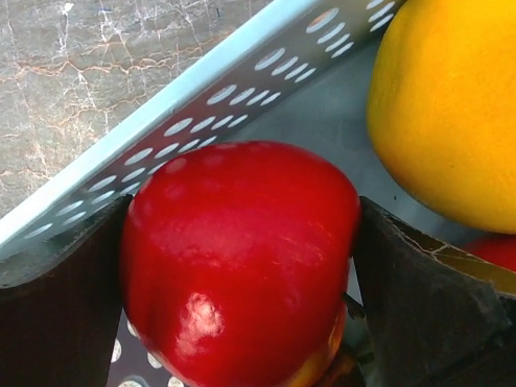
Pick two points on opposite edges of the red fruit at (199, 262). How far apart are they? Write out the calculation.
Physical span ≈ 6.3 cm
Opposite edges: (121, 251), (345, 285)
Apparent span = √((345 − 121)² + (285 − 251)²) = 227 px
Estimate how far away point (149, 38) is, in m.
0.182
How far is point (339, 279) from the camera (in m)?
0.108
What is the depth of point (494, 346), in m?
0.064
